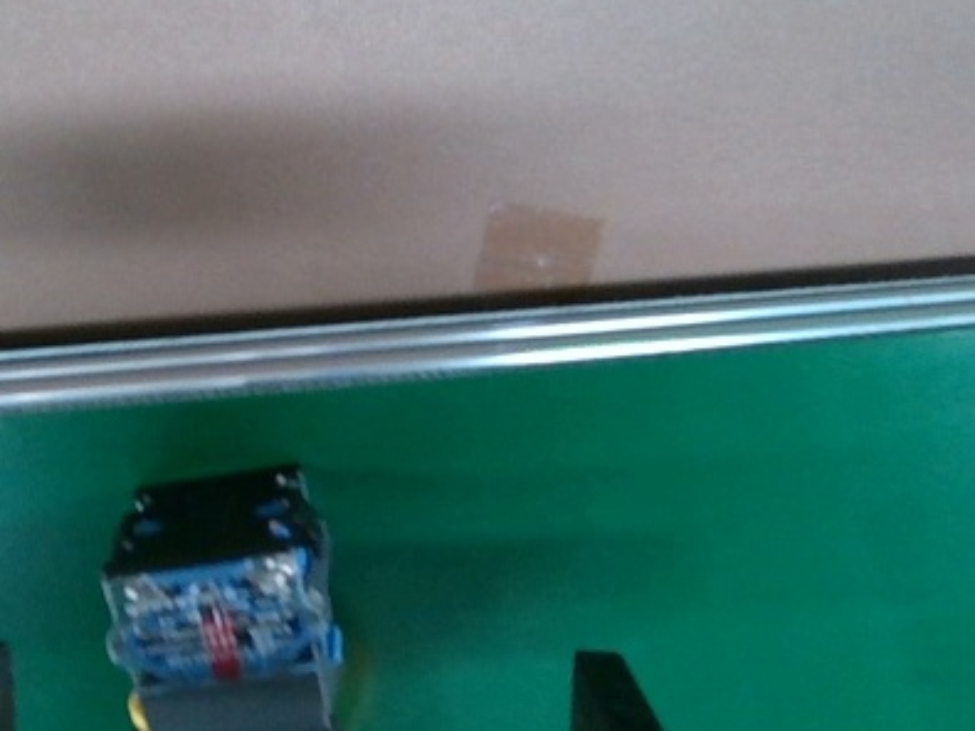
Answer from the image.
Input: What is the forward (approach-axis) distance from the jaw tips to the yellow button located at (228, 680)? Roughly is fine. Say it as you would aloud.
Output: three centimetres
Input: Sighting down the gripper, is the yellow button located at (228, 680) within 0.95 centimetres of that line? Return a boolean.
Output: false
